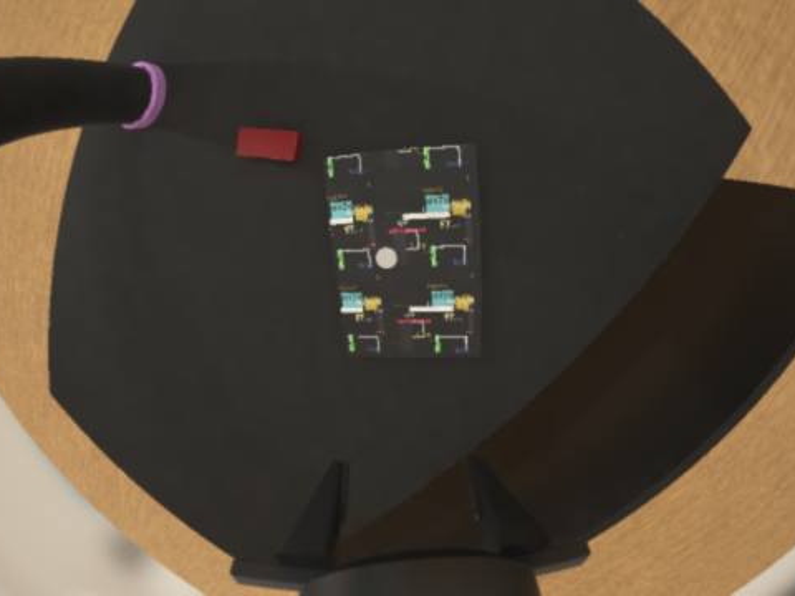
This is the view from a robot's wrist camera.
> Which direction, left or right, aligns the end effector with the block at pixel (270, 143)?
Left.
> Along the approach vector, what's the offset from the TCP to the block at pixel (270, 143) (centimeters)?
29.1 centimeters.
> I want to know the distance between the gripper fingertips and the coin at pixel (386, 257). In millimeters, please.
259 millimeters.
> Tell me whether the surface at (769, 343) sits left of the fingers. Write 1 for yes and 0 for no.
0
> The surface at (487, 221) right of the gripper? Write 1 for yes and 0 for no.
1
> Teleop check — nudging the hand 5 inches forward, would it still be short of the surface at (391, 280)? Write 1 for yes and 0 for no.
1
